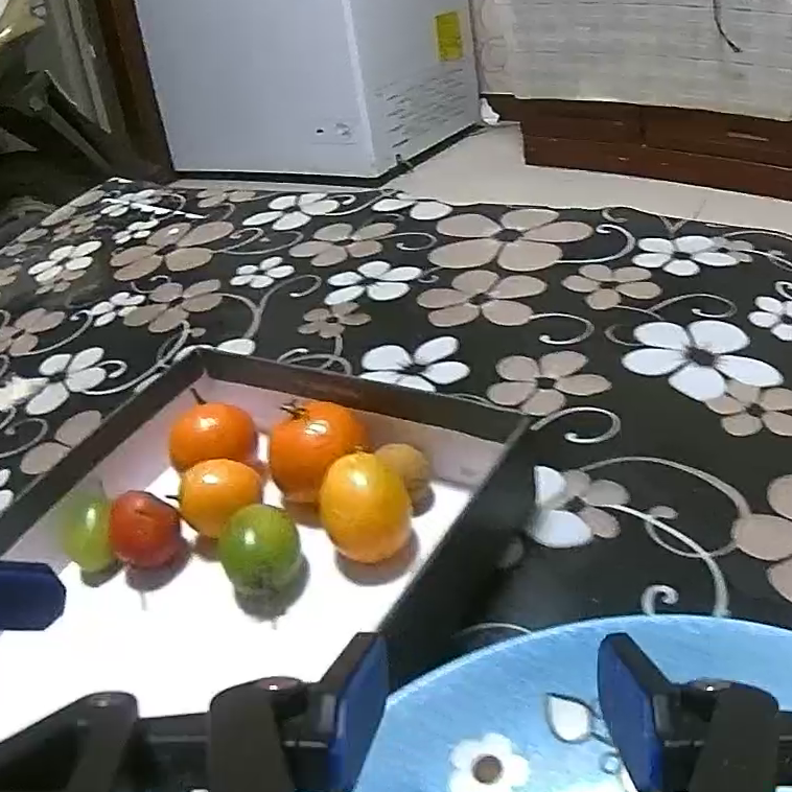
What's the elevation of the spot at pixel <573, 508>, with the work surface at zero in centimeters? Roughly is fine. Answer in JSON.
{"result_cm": 0}
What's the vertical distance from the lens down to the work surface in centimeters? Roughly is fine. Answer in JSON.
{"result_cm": 21}
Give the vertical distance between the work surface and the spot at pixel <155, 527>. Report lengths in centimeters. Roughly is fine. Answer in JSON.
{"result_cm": 3}
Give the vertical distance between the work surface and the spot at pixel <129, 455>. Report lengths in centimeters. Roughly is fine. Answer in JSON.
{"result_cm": 2}
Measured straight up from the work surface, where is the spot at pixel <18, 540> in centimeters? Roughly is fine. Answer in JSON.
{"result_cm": 3}
